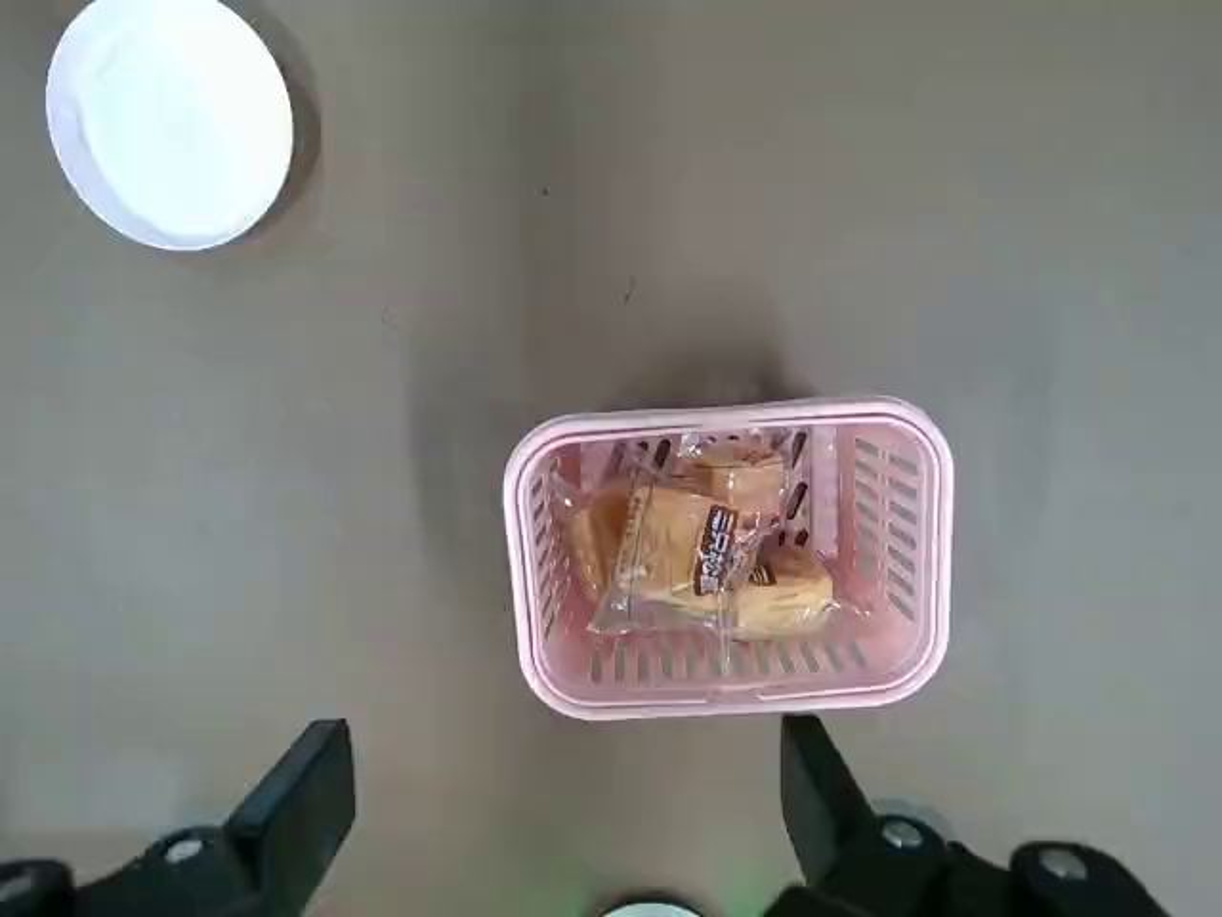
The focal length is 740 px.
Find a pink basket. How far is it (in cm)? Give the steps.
Pixel: (545, 631)
Edge pixels: (510, 566), (950, 553)
Size in the image = sqrt((950 - 510)**2 + (566 - 553)**2) = 440 px
True size ~ 26.6 cm
Depth = focal length * true size / size in the image = 740 * 26.6 / 440 = 44.7 cm
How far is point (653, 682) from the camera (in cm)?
47.2
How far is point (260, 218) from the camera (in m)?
0.57
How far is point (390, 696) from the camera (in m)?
0.65
